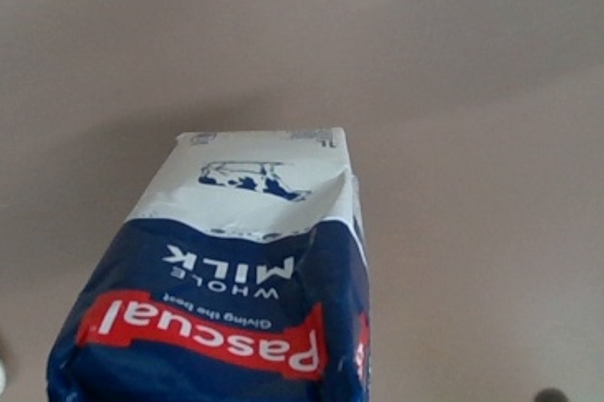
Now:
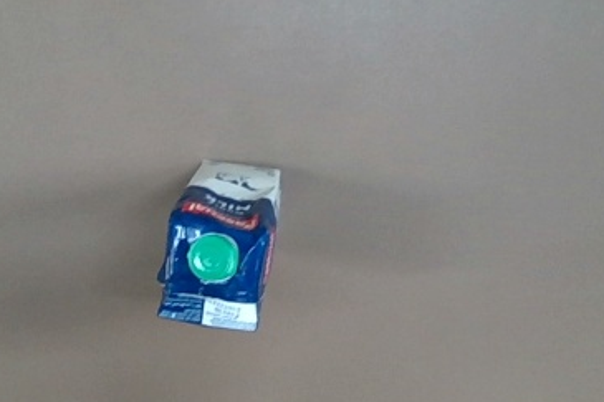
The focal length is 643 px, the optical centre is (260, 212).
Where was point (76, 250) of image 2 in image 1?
hidden
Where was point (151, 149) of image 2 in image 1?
[397, 39]
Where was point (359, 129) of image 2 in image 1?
out of view
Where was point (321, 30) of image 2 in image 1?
out of view
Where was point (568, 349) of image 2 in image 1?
out of view
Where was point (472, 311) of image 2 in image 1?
out of view
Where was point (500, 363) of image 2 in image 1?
out of view
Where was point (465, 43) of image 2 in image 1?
out of view
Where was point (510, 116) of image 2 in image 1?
out of view
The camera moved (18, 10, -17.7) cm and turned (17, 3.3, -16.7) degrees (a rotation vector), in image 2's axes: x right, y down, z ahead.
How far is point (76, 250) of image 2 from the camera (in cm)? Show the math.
In image 1: hidden, so can't triangulate
Estimated depth ≈ 63.8 cm
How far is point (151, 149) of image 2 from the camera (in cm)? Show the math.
In image 1: (397, 39)
Lens distortion: small
Corrected for the turn = (397, 39) rotated by (-17, -3.3, 16.7) degrees = (371, 271)
Disparity in x = 371 − 151 = 220 px
Pixels from centre = 371 − 260 = 111 px
Depth = (focal length × move right − pixels from centre × move ahead) ÷ disparity = (643 × 18 − 111 × (-17.7)) ÷ 220 = (11574 − (-1964.7)) ÷ 220 = 13538.7 ÷ 220 = 61.5 cm
